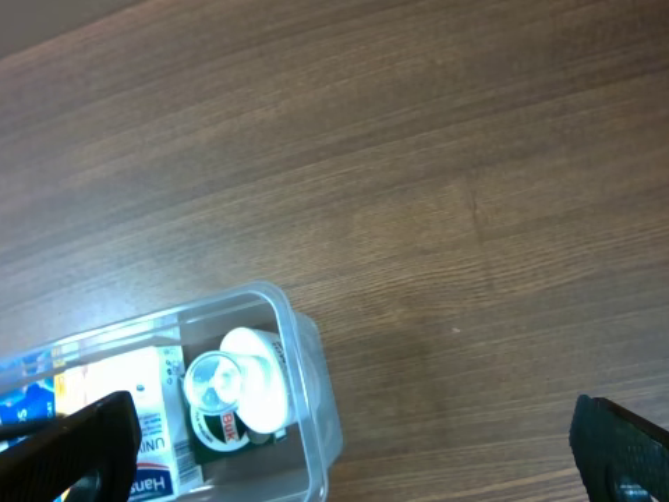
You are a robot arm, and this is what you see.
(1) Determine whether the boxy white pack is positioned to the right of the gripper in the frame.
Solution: no
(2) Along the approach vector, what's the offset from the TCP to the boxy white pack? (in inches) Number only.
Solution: 7.3
